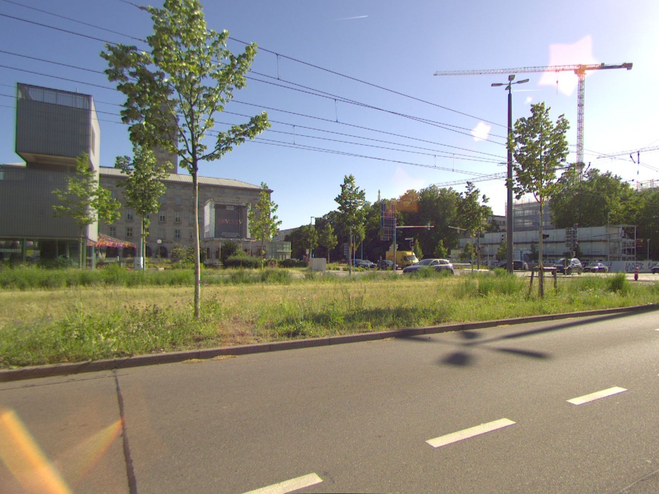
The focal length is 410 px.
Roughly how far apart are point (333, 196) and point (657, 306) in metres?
15.0

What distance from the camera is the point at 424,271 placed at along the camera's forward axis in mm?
22300

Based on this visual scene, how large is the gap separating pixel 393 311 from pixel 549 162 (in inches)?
294

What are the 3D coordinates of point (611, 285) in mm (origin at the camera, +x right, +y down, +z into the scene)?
(10010, 1319, 14118)

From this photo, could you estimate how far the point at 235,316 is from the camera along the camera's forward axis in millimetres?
7669

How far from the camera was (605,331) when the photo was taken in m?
7.73

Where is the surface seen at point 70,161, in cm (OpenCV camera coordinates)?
(-2170, -688, 3464)

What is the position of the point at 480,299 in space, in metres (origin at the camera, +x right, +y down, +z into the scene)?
(4.20, 1.40, 11.12)

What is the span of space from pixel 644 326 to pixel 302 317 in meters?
7.17

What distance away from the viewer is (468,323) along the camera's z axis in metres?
8.01

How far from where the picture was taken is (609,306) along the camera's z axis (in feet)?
35.3

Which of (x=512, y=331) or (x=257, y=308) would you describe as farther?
(x=257, y=308)

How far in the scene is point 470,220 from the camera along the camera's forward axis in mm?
27062

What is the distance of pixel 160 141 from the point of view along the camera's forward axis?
22.4 ft

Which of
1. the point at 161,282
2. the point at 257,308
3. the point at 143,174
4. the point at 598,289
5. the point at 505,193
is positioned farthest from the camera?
the point at 505,193

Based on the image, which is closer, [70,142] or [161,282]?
[161,282]

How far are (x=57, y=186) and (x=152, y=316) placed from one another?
31.1 metres

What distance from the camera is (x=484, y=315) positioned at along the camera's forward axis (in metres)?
8.63

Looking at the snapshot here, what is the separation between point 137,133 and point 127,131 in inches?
7.4

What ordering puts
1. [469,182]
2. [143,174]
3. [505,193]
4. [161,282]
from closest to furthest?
[161,282]
[143,174]
[469,182]
[505,193]

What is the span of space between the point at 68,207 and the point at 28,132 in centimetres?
574

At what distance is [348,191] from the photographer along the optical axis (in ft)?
71.0

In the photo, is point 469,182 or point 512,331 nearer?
point 512,331
